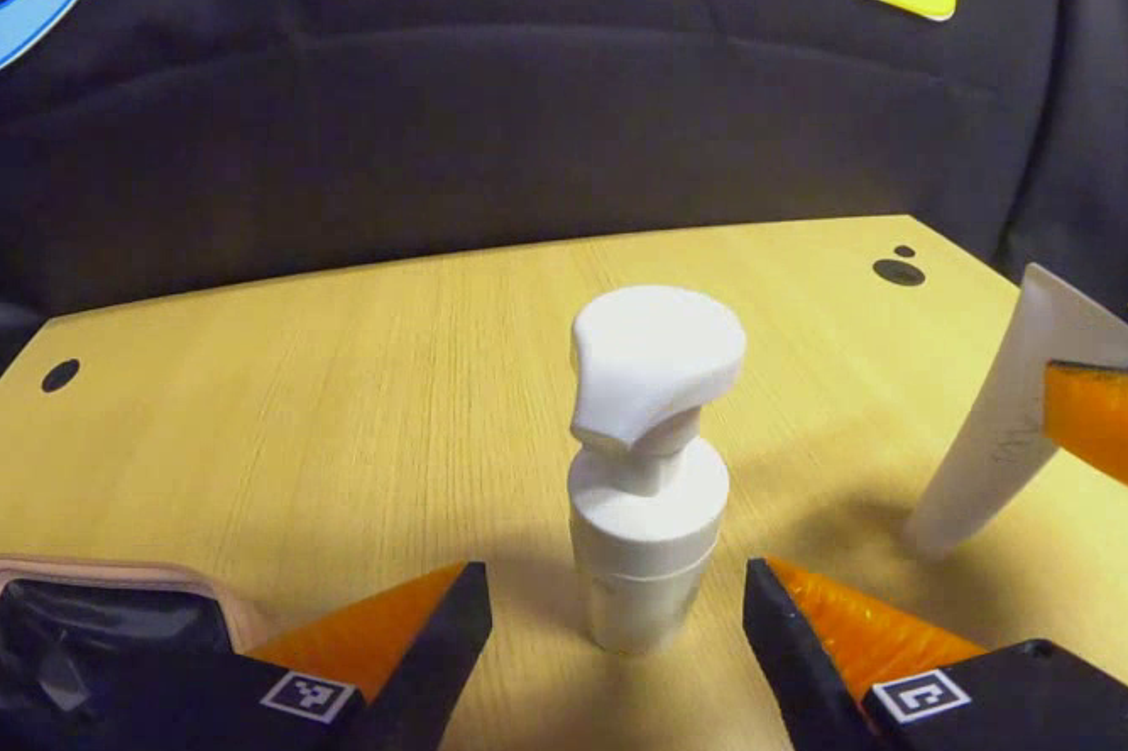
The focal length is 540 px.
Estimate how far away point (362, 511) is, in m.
0.262
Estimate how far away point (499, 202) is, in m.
0.458
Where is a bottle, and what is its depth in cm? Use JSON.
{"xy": [660, 339], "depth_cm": 10.2}
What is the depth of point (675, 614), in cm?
17.3
